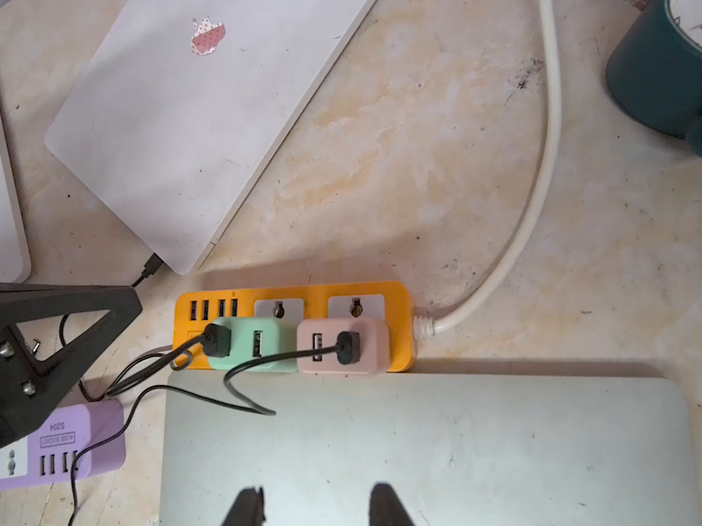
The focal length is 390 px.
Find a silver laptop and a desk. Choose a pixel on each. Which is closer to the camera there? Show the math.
Silver laptop: pixel (504, 469), depth ≈ 20.9 cm
Desk: pixel (412, 138), depth ≈ 26.6 cm
Depths: 20.9 < 26.6
Closer to the camera: silver laptop
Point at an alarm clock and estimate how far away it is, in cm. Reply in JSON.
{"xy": [691, 87], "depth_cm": 18.3}
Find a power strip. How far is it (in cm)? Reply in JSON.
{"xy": [311, 301], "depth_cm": 24.0}
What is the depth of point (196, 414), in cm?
27.3
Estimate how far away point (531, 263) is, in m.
0.231
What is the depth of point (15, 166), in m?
0.394
